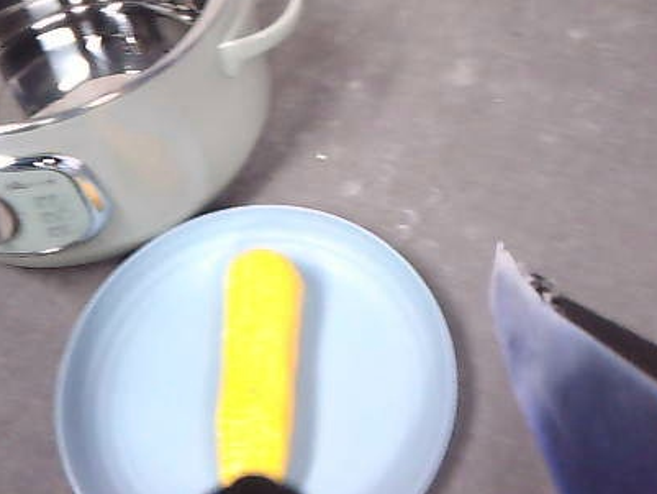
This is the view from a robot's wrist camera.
[INFO] the corn @ column 264, row 288_width: 4 centimetres
[INFO] the corn @ column 264, row 288 longest visible dimension: 11 centimetres
